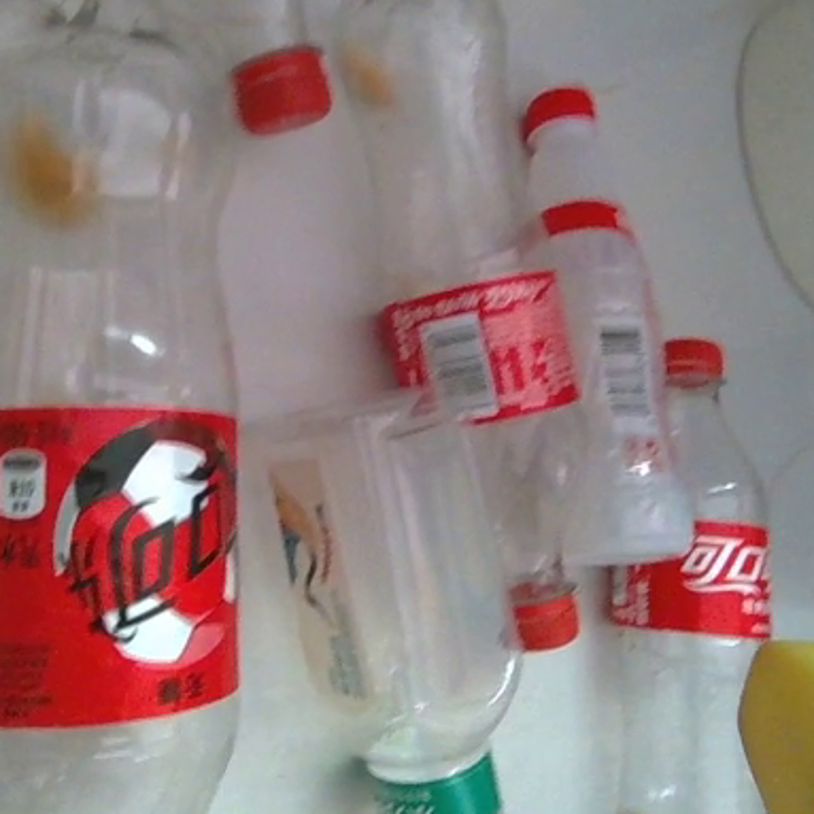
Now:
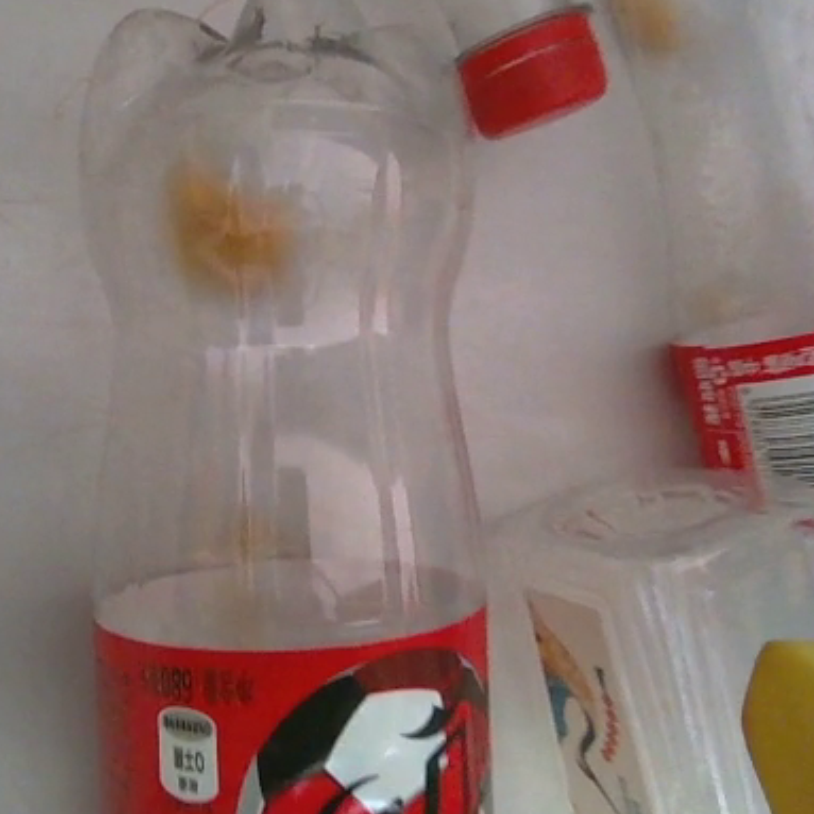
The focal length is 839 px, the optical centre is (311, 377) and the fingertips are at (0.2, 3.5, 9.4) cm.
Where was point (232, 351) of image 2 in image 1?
[63, 226]
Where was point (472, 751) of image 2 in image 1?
[225, 508]
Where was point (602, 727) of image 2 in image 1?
[320, 555]
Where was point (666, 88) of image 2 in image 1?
[376, 123]
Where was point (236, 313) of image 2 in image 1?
[67, 201]
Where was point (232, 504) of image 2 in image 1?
[60, 324]
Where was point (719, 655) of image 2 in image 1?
[403, 488]
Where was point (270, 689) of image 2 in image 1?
[87, 432]
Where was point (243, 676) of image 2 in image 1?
[67, 424]
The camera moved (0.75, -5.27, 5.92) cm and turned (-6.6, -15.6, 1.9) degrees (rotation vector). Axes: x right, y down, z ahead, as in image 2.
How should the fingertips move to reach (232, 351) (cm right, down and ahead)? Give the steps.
In image 1: (63, 226)
Lens distortion: small
Without the rotation = (63, 226) rotated by (6.6, 15.6, -1.9) degrees = (289, 136)
Disparity in y = 136 − 351 = -215 px
Pixels from centre = 136 − 377 = -241 px
Depth = (focal length × move down − pixels from centre × move ahead) / disparity = (839 × (-5.27) − (-241) × 5.92) / (-215) = (-4421.53 − (-1426.72)) / (-215) = -2994.81 / (-215) = 13.9 cm
Right of the camera = (x − centre x) × depth / focal length = (232 − 311) × 13.9 / 839 = -1.3 cm
Down from the camera = (y − centre y) × depth / focal length = (351 − 377) × 13.9 / 839 = -0.4 cm
Offset = (right, down, depth) − fingertips = (-1.3, -0.4, 13.9) − (0.2, 3.5, 9.4) = (-1.5, -3.9, 4.5) cm
Is that point where the fingertips would close? no
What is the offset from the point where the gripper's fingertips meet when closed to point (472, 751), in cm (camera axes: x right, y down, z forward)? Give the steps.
In image 1: (225, 508)
Lens distortion: small
Without the rotation = (225, 508) rotated by (6.6, 15.6, -1.9) degrees = (458, 410)
Disparity in y = 410 − 751 = -341 px
Pixels from centre = 410 − 377 = 33 px
Depth = (focal length × move down − pixels from centre × move ahead) / disparity = (839 × (-5.27) − 33 × 5.92) / (-341) = (-4421.53 − 195.36) / (-341) = -4616.89 / (-341) = 13.5 cm
Right of the camera = (x − centre x) × depth / focal length = (472 − 311) × 13.5 / 839 = 2.6 cm
Down from the camera = (y − centre y) × depth / focal length = (751 − 377) × 13.5 / 839 = 6.0 cm
Offset = (right, down, depth) − fingertips = (2.6, 6.0, 13.5) − (0.2, 3.5, 9.4) = (2.4, 2.5, 4.1) cm
Is that point where the fingertips would close? no
